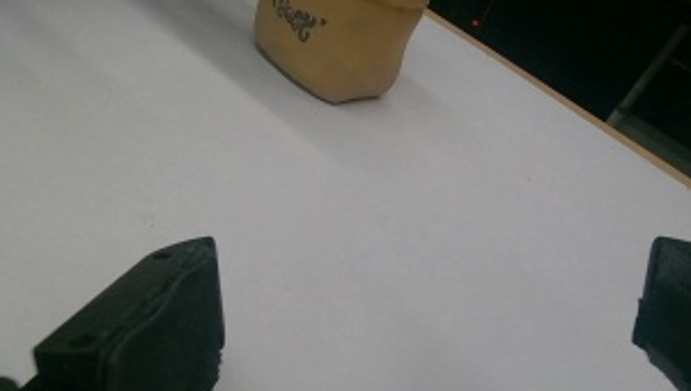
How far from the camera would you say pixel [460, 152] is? Approx. 279 mm.
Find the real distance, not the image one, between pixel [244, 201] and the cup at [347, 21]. Approx. 110 mm.
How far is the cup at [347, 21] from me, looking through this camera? Approx. 246 mm.
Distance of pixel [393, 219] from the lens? Approx. 210 mm.
